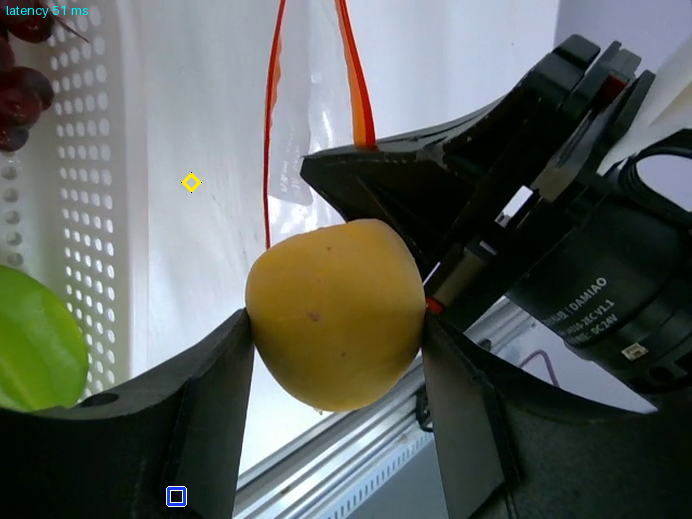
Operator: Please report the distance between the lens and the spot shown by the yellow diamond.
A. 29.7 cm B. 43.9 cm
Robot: A.
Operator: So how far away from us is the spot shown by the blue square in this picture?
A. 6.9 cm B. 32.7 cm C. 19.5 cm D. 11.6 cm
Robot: A.
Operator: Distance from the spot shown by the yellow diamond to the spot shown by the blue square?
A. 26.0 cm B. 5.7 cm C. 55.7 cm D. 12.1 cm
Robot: A.
